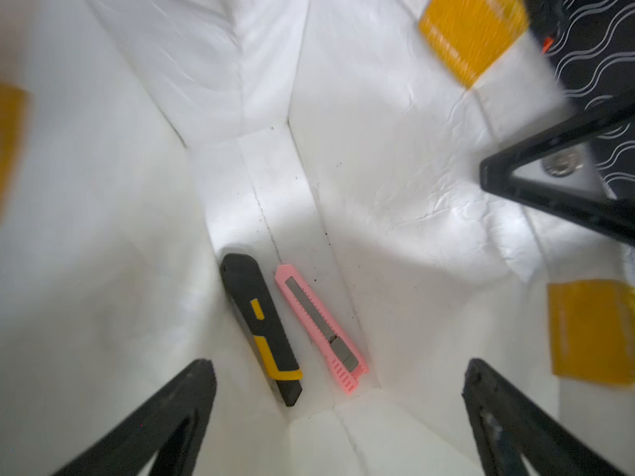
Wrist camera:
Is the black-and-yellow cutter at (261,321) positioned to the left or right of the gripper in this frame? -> Left for the black-and-yellow cutter at (261,321).
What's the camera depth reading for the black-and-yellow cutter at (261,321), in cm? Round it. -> The camera is 26 cm from the black-and-yellow cutter at (261,321).
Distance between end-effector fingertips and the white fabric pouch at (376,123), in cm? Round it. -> 16 cm, roughly.
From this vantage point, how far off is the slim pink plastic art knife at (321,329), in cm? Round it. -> Around 28 cm.
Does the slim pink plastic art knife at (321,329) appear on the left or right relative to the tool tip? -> Left for the slim pink plastic art knife at (321,329).
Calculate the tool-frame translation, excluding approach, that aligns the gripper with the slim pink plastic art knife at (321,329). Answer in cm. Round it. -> To line the gripper up with the slim pink plastic art knife at (321,329) in its own frame, it should move 2 cm left and 13 cm down.
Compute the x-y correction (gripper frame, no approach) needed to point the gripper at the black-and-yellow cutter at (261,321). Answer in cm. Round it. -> The sideways and vertical offset from the gripper's axis to the black-and-yellow cutter at (261,321) is 8 cm left and 11 cm down.
